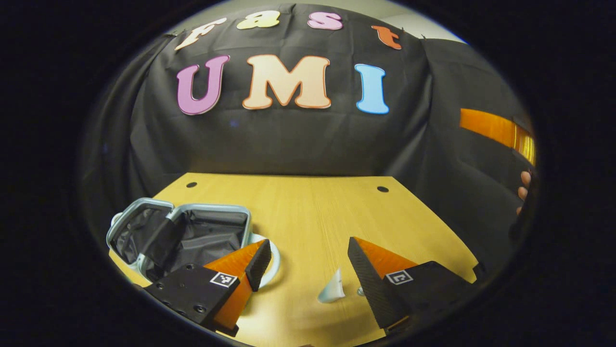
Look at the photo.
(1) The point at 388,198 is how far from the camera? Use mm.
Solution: 518 mm
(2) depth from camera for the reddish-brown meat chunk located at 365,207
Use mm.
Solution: Reddish-brown meat chunk not visible
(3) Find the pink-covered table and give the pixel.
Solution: Pink-covered table not visible
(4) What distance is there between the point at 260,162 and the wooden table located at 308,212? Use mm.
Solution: 350 mm
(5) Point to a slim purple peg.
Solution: Not visible
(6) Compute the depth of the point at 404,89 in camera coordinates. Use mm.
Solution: 489 mm
